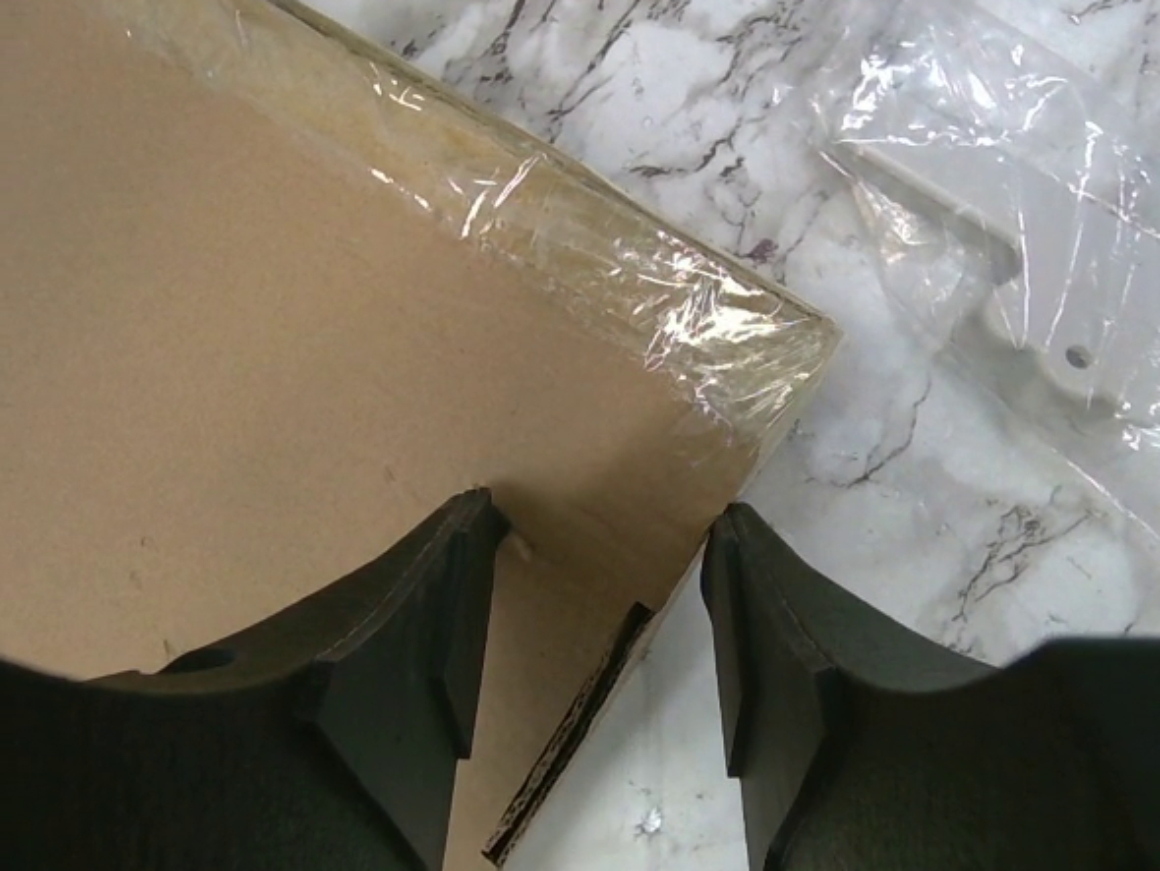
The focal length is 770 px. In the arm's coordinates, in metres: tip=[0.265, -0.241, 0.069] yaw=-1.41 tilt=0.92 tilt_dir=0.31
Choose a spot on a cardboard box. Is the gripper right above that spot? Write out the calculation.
Cardboard box: pixel (311, 301)
Spot straight below the gripper: (615, 512)
Error right in the picture: about -0.070 m
Error up in the picture: about 0.046 m
Picture right, in the arm's axes = (cos(yaw), sin(yaw)) = (cos(-1.41), sin(-1.41)) = (0.160, -0.987)
Picture up, in the arm's axes = (-sin(yaw), cos(yaw)) = (0.987, 0.160)
Move = error right * picture right + error up * picture up = -0.070 * (0.160, -0.987) + 0.046 * (0.987, 0.160) = (0.034, 0.076) m
Goal = tip + move = (0.265, -0.241) + (0.034, 0.076) = (0.299, -0.165) m
Distance to move = sqrt(0.034^2 + 0.076^2) = 0.083 m
Lined up (within 0.02 m)? 0.083 >= 0.02, so no
